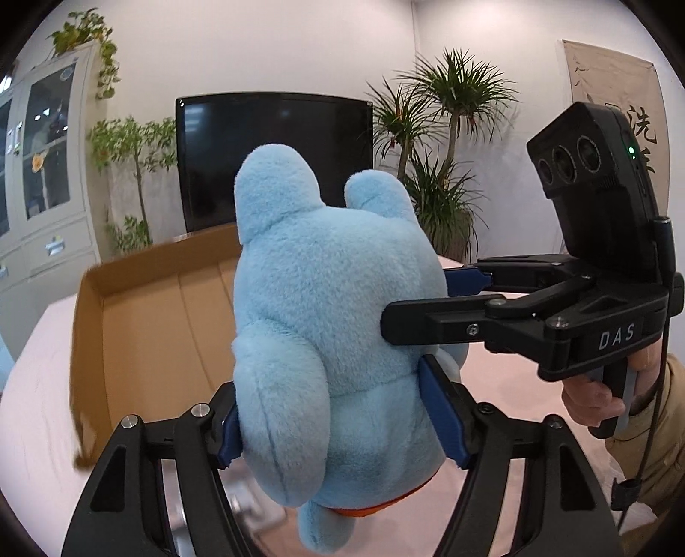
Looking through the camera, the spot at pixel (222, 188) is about 111.5 cm away.
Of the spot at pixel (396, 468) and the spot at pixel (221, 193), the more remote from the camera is the spot at pixel (221, 193).
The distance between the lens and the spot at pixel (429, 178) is 151.6 cm.
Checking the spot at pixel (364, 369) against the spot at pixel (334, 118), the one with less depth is the spot at pixel (364, 369).
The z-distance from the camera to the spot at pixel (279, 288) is 9.2 cm.
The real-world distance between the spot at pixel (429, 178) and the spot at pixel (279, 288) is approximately 167.6 cm.
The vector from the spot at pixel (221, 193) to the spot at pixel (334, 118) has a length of 75.7 cm.
